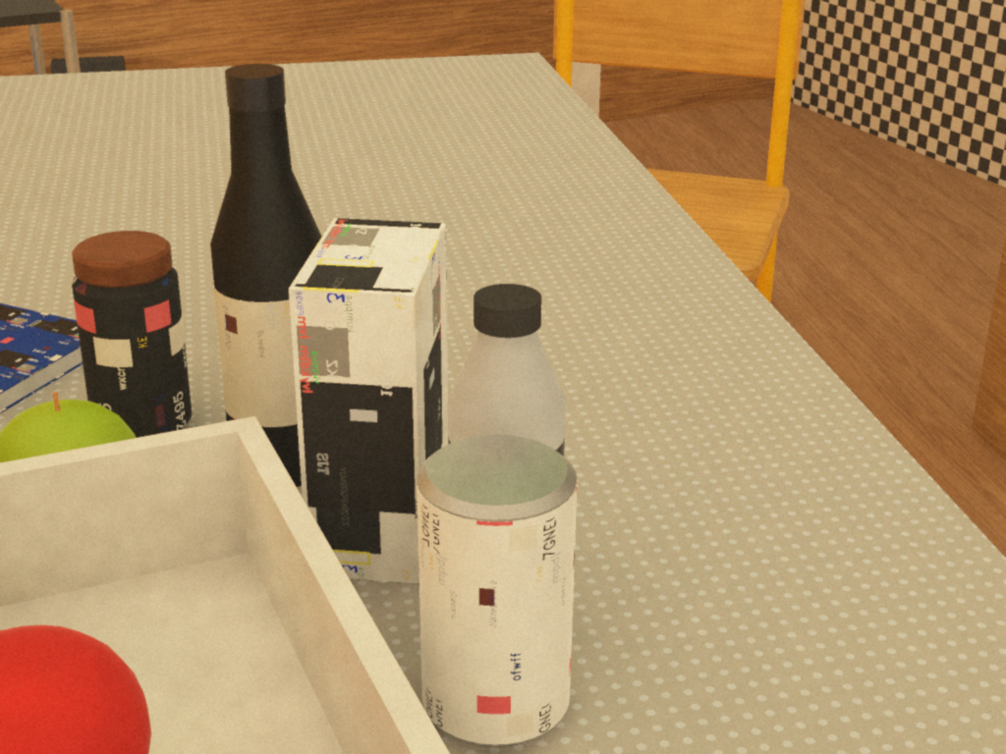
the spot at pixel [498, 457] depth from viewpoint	59.8 cm
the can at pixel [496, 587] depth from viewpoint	57.6 cm
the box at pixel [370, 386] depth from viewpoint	67.8 cm
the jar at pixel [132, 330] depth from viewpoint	81.5 cm
